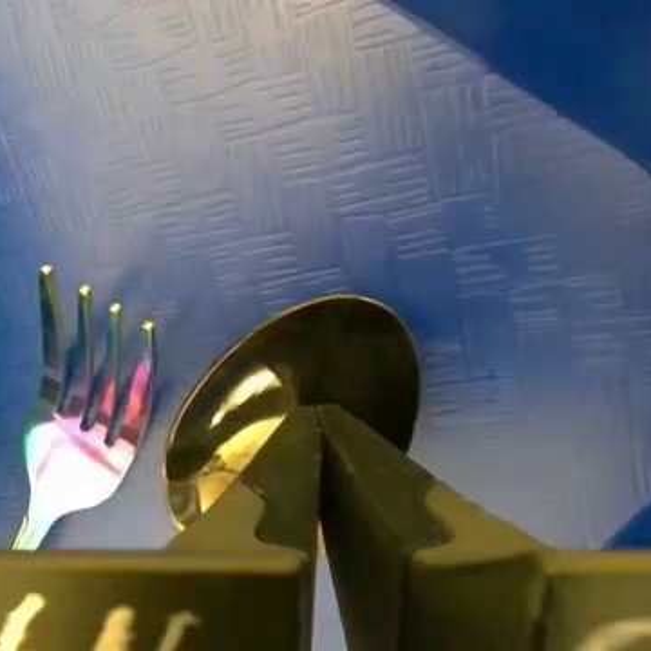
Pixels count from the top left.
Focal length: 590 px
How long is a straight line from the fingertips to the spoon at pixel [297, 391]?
9 millimetres
